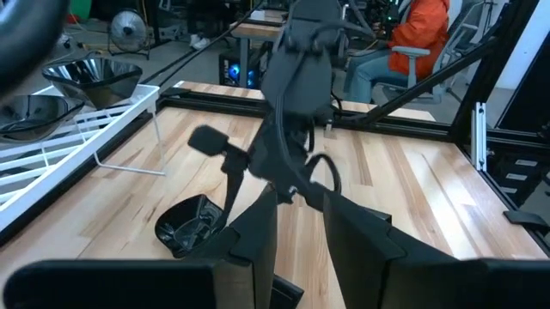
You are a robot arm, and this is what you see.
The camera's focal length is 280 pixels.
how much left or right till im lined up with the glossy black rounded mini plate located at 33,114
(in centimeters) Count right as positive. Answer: -27.6
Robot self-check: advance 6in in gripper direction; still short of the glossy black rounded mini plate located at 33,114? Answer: Yes.
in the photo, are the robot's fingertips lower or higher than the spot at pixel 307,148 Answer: Lower.
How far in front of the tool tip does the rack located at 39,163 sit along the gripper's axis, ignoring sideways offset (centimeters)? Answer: 14.4
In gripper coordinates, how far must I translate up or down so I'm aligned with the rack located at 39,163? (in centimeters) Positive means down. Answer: 3.9
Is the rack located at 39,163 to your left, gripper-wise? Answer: Yes.
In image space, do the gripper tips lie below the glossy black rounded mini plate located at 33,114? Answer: Yes.
